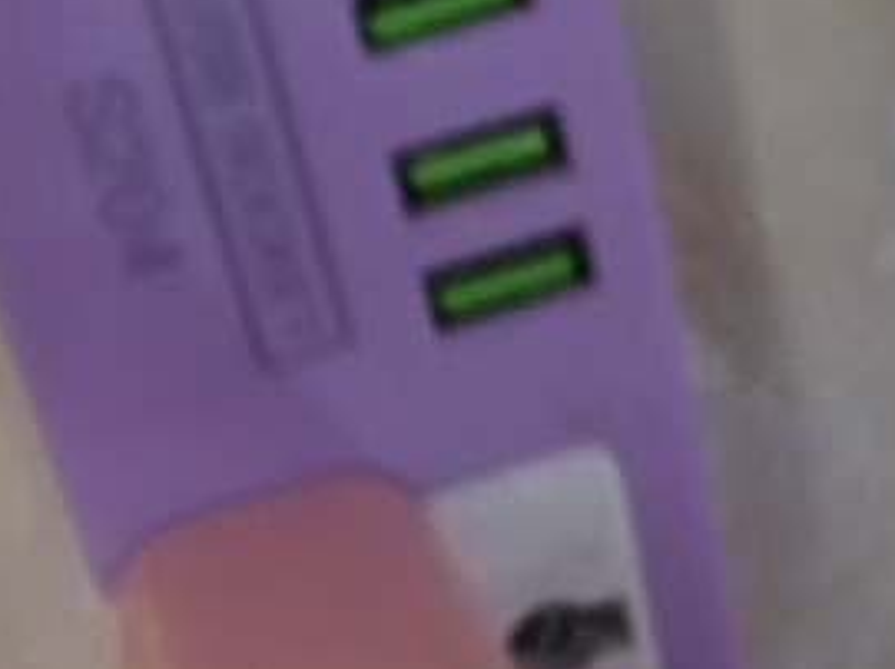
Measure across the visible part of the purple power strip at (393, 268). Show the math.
True size ≈ 4.8 cm
Opposite edges: (21, 362), (657, 203)
Apparent size = √((657 − 21)² + (362 − 203)²) = 656 px
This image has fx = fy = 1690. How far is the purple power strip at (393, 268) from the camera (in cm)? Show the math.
Depth = focal length × true size / apparent size = 1690 × 4.8 / 656 = 12.4 cm
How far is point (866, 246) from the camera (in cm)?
16.2
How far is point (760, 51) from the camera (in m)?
0.153
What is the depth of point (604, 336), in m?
0.126
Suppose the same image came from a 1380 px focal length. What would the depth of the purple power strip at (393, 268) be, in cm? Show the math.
Depth = focal length × true size / apparent size = 1380 × 4.8 / 656 = 10.1 cm
